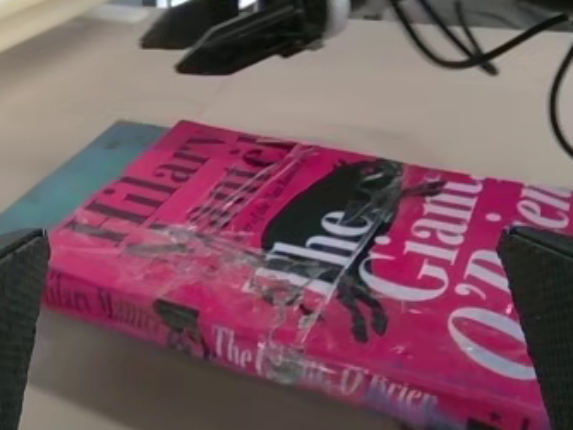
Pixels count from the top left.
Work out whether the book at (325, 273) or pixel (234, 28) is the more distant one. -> pixel (234, 28)
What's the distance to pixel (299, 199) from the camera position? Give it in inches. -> 13.6
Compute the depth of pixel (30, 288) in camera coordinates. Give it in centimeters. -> 9.1
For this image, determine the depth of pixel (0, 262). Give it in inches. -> 3.2
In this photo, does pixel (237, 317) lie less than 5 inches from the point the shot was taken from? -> No
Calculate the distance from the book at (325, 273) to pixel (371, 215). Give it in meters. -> 0.051
